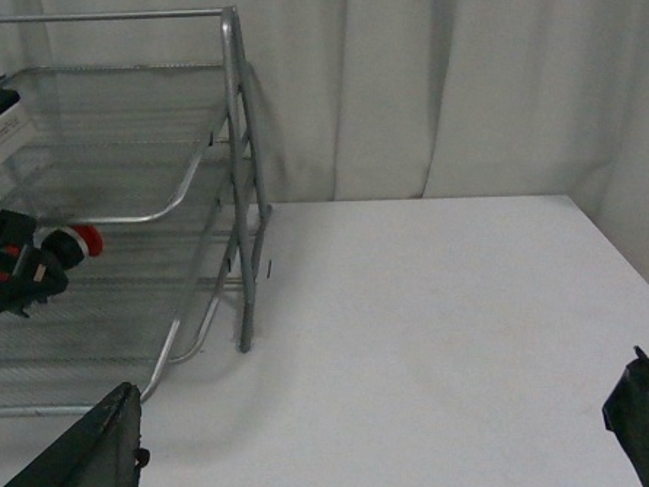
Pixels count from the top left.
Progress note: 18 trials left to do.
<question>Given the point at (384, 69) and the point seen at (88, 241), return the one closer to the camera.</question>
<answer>the point seen at (88, 241)</answer>
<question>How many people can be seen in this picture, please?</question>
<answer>None at all</answer>
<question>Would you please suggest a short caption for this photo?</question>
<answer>Metal rack beside an open workspace</answer>
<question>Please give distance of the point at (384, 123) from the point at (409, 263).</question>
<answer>176mm</answer>
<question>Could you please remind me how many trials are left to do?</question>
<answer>There are 18 trials left to do.</answer>
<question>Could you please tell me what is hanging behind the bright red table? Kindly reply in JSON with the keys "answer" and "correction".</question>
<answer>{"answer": "a pale curtain", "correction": "the table is white, not bright red"}</answer>
